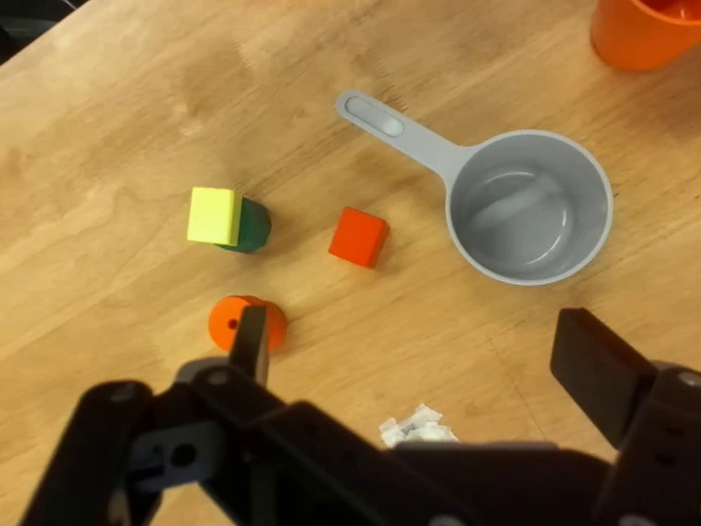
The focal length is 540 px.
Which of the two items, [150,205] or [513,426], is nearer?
[513,426]

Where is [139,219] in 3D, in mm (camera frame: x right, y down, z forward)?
(-164, -34, 406)

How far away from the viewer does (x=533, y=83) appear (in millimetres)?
364

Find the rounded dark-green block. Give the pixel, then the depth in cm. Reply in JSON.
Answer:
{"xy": [255, 228], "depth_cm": 36.0}

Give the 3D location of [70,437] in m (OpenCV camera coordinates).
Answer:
(-0.050, 0.031, 0.092)

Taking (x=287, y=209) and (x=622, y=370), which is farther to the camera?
(x=287, y=209)

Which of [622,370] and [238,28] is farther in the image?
[238,28]

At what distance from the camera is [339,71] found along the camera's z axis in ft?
1.27

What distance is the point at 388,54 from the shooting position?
0.38 m

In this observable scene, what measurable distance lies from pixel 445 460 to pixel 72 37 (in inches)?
18.42

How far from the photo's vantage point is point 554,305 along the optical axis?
0.35 meters

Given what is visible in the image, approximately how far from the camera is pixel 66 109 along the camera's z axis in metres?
0.42

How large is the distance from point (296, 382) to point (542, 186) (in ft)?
0.69

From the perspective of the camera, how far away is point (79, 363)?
1.337 feet

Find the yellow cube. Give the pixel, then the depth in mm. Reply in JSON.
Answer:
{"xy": [212, 215], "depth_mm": 326}

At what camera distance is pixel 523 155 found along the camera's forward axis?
33.7 cm

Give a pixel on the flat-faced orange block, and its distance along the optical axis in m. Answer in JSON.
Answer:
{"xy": [357, 237], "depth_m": 0.343}

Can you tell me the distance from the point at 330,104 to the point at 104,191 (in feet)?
0.63

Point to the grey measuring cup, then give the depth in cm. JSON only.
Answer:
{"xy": [520, 212], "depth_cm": 35.7}

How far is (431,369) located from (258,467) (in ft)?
0.92

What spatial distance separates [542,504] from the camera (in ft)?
0.28
